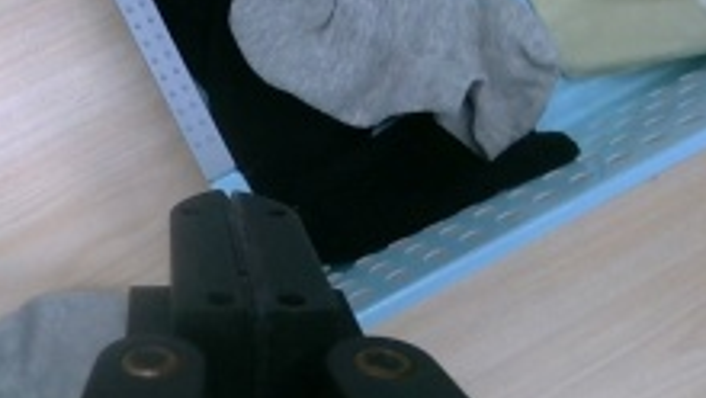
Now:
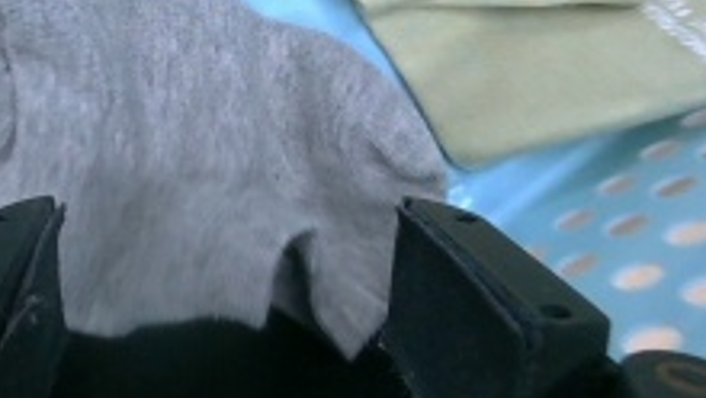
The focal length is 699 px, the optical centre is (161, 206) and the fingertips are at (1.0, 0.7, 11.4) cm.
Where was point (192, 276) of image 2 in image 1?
[414, 100]
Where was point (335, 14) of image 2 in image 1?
out of view
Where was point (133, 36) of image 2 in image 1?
out of view
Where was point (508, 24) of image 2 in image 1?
out of view
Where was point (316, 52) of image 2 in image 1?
out of view
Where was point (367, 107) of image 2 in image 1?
[519, 27]
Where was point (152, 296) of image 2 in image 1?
[391, 108]
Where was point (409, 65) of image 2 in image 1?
[544, 12]
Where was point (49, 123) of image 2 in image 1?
[354, 10]
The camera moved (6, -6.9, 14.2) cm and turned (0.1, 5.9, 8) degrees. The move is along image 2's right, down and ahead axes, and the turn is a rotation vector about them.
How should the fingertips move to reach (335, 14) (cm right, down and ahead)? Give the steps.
Match in image 1: out of view, so can't triangulate
Depth by eye ≈ 17.9 cm
Right of the camera = (x - centre x) · depth / focal length = (335 - 161) · 17.9 / 699 = 4.5 cm
Down from the camera = (y - centre y) · depth / focal length = (14 - 206) · 17.9 / 699 = -4.9 cm
Offset = (right, down, depth) - fingertips = (4.5, -4.9, 17.9) - (1.0, 0.7, 11.4) = (3.5, -5.6, 6.5) cm
Would closing now pinch that exact spot? no
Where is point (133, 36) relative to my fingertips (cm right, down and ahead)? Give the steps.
Match in image 1: out of view, so can't triangulate
Depth by eye ≈ 14.8 cm
Right of the camera = (x - centre x) · depth / focal length = (133 - 161) · 14.8 / 699 = -0.6 cm
Down from the camera = (y - centre y) · depth / focal length = (36 - 206) · 14.8 / 699 = -3.6 cm
Offset = (right, down, depth) - fingertips = (-0.6, -3.6, 14.8) - (1.0, 0.7, 11.4) = (-1.6, -4.3, 3.4) cm
Would closing now pinch that exact spot? no
